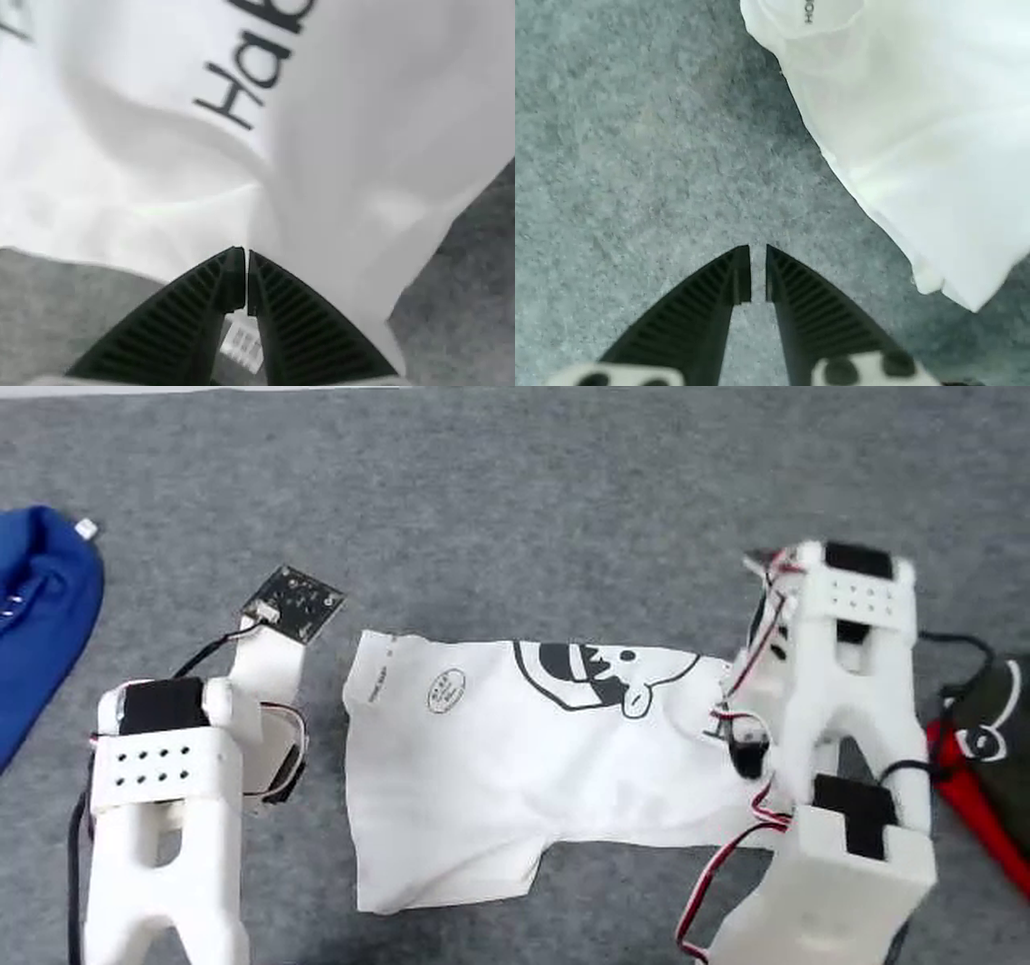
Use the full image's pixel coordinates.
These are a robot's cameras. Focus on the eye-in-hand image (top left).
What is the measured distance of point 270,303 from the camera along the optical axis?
10.6 centimetres

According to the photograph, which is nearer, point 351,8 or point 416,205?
point 351,8

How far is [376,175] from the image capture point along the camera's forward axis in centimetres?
12.6

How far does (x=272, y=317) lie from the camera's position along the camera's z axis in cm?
10.0

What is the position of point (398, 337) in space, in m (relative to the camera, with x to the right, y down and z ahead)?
(0.062, 0.063, 0.178)

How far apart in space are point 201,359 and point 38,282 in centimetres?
13.9

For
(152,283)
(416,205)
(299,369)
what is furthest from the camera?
(152,283)

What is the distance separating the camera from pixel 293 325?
0.10m

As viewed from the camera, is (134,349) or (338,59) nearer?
(134,349)

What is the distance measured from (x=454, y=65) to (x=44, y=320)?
22.5cm

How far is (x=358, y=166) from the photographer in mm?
124

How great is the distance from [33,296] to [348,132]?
7.00 inches

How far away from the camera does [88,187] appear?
0.522ft

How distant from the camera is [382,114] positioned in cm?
11.9

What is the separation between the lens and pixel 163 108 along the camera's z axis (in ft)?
0.43

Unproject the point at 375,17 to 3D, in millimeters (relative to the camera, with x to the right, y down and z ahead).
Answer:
(30, -44, 102)

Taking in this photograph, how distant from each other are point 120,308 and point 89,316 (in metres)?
0.02
